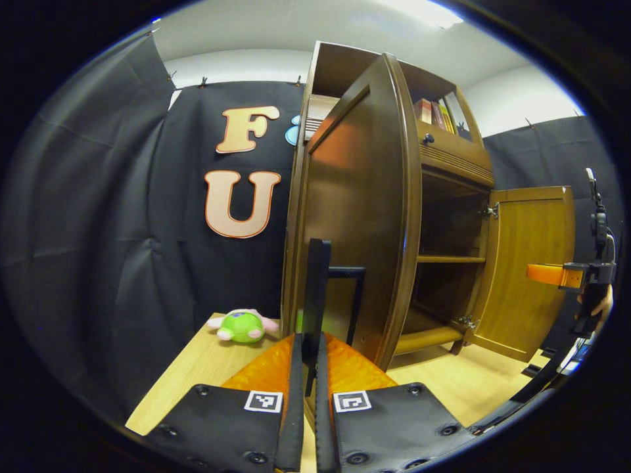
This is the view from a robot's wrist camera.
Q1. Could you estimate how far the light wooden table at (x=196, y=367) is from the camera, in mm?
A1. about 367mm

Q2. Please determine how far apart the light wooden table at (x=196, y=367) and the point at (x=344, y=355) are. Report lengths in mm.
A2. about 505mm

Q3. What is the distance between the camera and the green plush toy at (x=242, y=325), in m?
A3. about 0.557m

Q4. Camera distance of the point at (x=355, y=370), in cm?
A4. about 8.6cm

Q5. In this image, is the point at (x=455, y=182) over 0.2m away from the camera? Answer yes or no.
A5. yes

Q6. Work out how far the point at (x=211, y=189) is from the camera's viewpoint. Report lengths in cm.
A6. about 79.5cm

